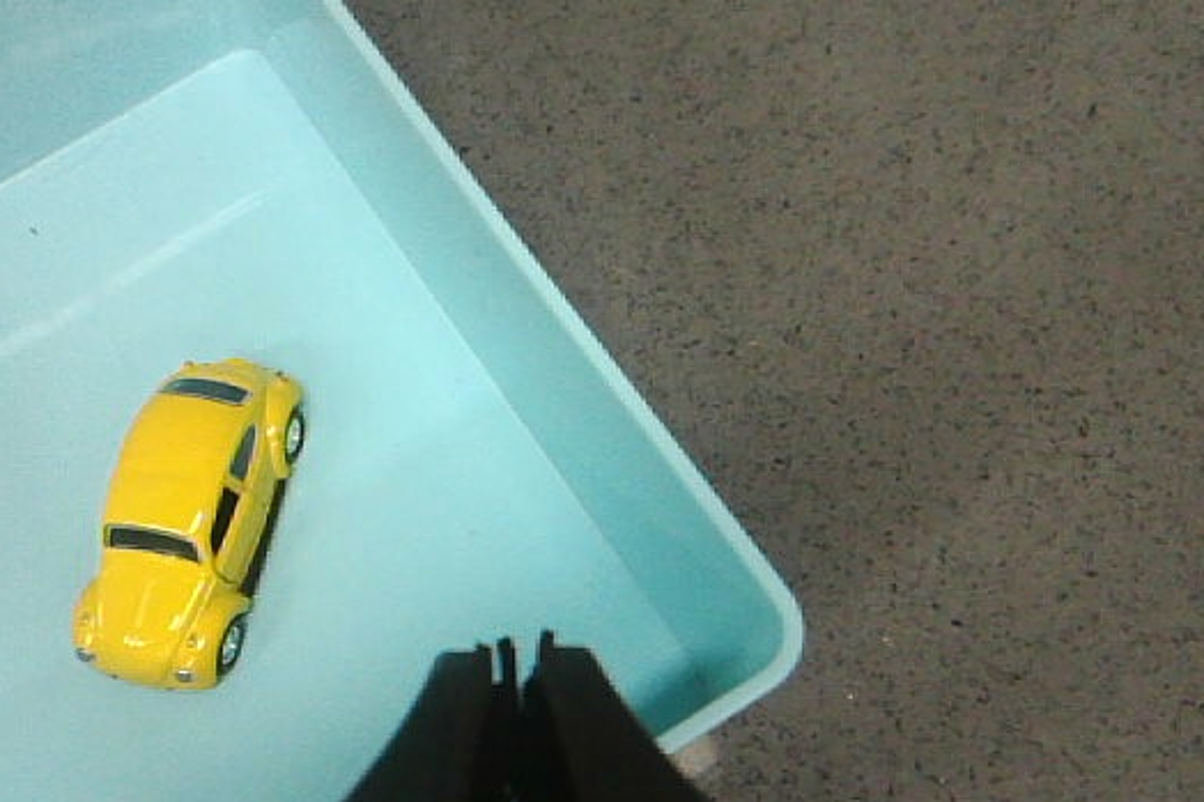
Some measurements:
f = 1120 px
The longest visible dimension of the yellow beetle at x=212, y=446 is 0.102 m.
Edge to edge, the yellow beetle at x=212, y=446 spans 0.048 m.
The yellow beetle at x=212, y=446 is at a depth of 0.329 m.
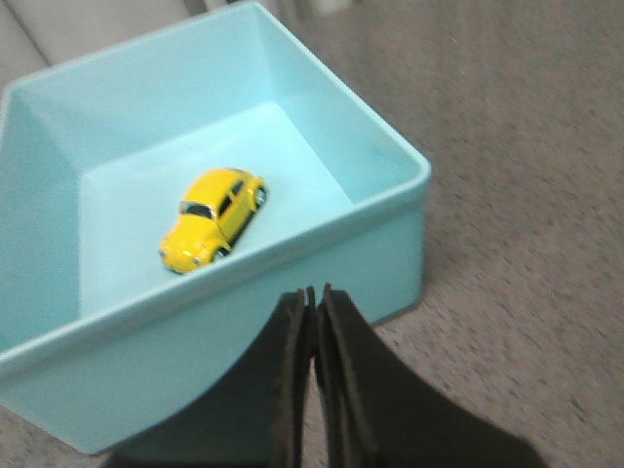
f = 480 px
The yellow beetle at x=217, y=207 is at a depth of 0.349 m.
